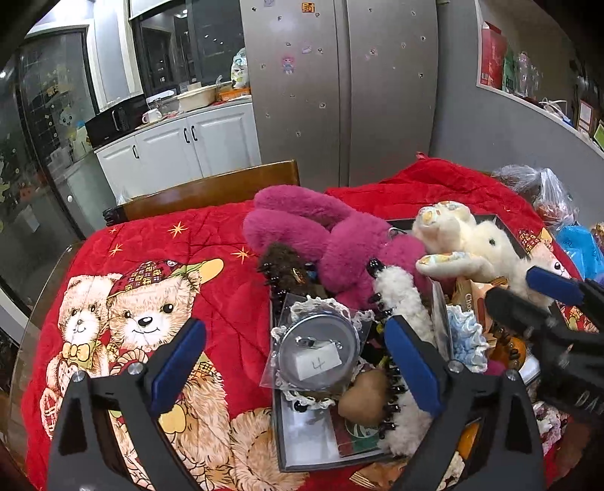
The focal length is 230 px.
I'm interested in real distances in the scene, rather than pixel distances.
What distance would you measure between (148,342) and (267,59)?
3.380ft

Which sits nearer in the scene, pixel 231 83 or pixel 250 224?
pixel 250 224

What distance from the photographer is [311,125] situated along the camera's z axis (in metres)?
0.947

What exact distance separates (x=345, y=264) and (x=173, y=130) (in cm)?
156.7

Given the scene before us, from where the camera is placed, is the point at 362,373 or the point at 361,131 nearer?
the point at 362,373

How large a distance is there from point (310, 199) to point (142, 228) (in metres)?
0.296

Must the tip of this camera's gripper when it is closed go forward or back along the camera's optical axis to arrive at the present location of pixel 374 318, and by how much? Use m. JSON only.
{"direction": "forward", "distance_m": 0.028}

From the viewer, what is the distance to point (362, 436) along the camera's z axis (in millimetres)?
124

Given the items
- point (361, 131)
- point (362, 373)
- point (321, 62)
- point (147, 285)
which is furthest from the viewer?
point (361, 131)

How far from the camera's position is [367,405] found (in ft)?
0.391

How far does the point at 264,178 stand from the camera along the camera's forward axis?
1.367ft

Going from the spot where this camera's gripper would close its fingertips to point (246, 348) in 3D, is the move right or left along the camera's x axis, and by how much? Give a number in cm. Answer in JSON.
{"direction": "left", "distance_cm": 4.3}

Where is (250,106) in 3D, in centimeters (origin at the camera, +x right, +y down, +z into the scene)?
(-27.7, -89.2, 119.2)

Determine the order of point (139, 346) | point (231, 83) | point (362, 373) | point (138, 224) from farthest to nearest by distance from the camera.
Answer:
point (231, 83), point (138, 224), point (139, 346), point (362, 373)

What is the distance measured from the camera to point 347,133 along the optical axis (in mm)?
980

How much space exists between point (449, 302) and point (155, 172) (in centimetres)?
181.1

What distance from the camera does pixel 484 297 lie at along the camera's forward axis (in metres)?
0.117

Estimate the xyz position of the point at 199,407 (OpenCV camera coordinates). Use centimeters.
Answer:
(-8.0, 12.8, 14.9)

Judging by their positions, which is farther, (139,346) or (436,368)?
(139,346)

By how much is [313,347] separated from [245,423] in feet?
0.292

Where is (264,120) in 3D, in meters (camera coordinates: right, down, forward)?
(-0.143, -0.596, 0.917)

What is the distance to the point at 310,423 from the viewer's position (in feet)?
0.456

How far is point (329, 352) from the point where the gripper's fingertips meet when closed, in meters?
0.033

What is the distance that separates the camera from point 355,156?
1.060m

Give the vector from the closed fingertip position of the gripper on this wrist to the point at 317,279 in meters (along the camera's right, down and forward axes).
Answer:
(0.017, -0.014, 0.053)

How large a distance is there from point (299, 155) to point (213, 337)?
1024 millimetres

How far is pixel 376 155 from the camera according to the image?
41.38 inches
